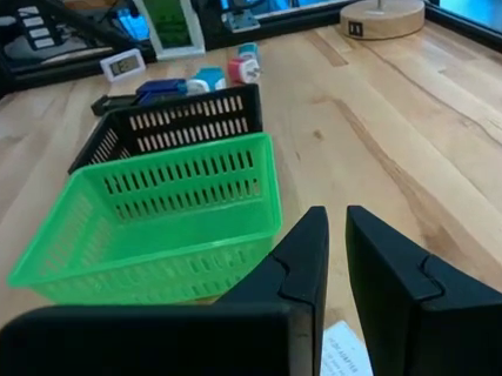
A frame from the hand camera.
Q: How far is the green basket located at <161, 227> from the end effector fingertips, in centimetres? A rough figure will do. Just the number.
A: 24
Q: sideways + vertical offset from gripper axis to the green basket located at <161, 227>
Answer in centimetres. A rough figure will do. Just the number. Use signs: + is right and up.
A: (-13, -10)
